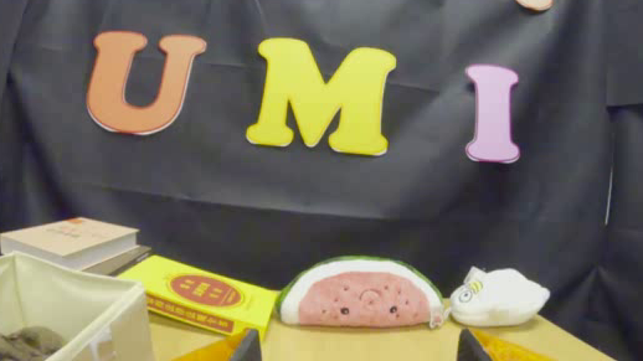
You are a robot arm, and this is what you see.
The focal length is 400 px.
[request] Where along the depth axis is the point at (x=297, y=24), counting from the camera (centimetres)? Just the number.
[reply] 99.2
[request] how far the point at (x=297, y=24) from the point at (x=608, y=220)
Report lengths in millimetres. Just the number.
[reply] 1148
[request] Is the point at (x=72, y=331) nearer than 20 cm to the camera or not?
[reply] nope
